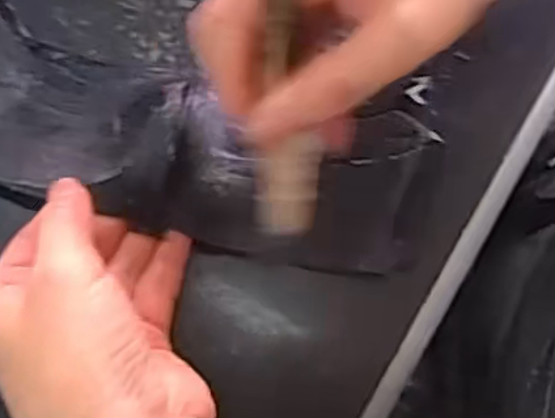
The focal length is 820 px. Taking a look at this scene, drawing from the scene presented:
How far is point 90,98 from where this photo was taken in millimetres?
334

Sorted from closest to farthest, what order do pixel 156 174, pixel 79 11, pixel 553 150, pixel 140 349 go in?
pixel 140 349
pixel 156 174
pixel 79 11
pixel 553 150

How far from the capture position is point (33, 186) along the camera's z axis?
312mm

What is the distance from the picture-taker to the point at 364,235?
0.33 m

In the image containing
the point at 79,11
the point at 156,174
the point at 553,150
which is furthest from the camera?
the point at 553,150

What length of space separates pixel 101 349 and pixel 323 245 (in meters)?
0.12

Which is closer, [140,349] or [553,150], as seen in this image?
[140,349]

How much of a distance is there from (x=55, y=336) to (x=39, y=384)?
0.045 ft

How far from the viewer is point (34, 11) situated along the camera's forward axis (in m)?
0.35

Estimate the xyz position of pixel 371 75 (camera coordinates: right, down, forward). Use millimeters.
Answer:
(29, -42, 257)

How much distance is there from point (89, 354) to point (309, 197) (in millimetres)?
113

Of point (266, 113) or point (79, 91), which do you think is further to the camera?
point (79, 91)

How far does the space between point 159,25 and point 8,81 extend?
2.69 inches

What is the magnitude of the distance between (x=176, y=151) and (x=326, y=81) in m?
0.08

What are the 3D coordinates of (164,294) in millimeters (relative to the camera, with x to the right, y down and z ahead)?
(-43, 32, 306)

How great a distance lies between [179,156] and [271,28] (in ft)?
0.28

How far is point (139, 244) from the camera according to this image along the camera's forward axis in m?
0.31

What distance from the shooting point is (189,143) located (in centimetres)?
32.1

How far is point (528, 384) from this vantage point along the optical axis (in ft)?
1.25

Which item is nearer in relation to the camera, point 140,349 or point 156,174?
point 140,349

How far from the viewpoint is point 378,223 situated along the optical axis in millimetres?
331

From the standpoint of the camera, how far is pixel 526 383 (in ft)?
1.25

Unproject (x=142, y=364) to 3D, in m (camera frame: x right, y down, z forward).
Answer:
(-0.040, 0.046, 0.240)
